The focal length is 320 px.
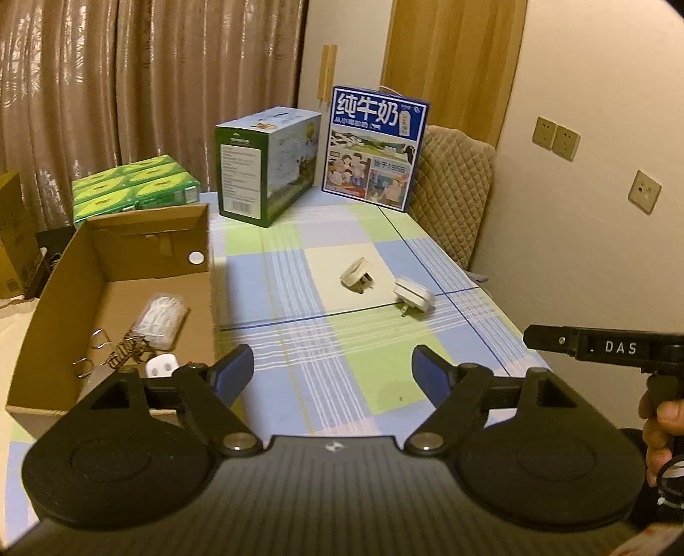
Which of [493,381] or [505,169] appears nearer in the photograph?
[493,381]

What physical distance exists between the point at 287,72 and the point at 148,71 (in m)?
0.66

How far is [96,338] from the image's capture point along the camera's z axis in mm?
359

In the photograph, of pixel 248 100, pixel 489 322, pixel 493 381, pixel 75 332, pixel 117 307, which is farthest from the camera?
pixel 248 100

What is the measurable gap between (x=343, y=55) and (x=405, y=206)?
569 millimetres

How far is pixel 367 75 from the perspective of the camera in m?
0.76

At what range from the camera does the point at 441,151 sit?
0.83m

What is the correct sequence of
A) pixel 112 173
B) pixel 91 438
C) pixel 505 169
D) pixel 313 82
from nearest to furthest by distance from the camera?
pixel 91 438
pixel 112 173
pixel 505 169
pixel 313 82

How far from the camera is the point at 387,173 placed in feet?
2.38

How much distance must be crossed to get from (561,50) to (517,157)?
415 mm

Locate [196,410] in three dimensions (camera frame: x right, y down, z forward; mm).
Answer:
(-35, 35, 71)

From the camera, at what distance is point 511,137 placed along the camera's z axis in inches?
35.01

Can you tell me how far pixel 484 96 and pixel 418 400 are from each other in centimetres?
91.8

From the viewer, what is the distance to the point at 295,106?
1.39 metres

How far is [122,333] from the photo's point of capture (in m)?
0.38

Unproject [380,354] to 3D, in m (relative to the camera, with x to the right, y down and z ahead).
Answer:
(0.063, 0.112, 0.422)

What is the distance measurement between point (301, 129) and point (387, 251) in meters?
0.32

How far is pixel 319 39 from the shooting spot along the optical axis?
1.02 meters

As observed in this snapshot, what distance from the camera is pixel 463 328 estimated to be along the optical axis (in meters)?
0.48

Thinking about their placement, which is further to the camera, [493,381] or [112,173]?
[112,173]

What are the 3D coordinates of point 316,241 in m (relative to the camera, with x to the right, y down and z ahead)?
(-0.033, -0.060, 0.623)

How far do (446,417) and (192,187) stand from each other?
24.11 inches

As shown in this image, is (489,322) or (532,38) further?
(532,38)
